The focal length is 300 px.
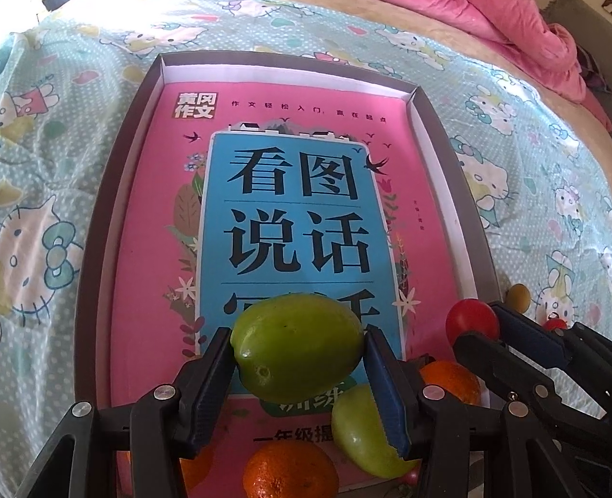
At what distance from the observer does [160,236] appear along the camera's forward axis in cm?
15.1

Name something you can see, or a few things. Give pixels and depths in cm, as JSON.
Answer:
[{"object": "shallow dark-rimmed tray", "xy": [90, 237], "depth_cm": 11.7}]

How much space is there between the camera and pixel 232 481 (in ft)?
0.363

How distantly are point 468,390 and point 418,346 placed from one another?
44 mm

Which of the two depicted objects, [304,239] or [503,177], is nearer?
[304,239]

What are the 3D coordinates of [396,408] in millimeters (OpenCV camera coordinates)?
(26, 45, 72)

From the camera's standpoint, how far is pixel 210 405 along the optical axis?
0.256 feet

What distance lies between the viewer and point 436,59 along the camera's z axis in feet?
1.149

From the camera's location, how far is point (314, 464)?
0.099m

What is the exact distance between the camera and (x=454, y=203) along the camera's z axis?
0.195 meters

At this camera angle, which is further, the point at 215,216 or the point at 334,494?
the point at 215,216

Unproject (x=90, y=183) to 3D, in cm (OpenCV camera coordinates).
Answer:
(-13.8, -4.3, 15.0)

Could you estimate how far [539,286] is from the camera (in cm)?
21.8

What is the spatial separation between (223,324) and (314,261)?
0.199ft

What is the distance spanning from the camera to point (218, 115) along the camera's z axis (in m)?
0.195

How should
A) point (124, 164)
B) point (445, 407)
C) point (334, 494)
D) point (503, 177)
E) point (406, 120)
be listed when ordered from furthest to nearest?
1. point (503, 177)
2. point (406, 120)
3. point (124, 164)
4. point (334, 494)
5. point (445, 407)

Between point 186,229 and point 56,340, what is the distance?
0.100 meters

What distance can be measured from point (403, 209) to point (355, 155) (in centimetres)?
5.2
